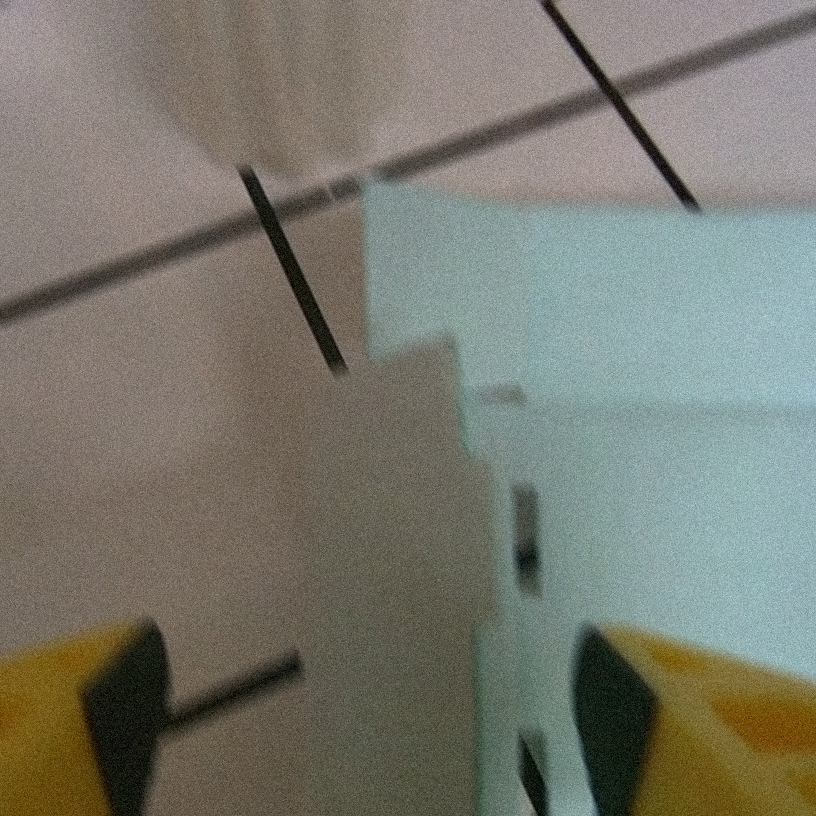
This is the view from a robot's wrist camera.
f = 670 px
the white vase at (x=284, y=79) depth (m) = 0.140
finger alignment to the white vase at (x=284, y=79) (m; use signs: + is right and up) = (-0.018, 0.072)
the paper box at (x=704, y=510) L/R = right
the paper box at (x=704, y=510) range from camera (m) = 0.143
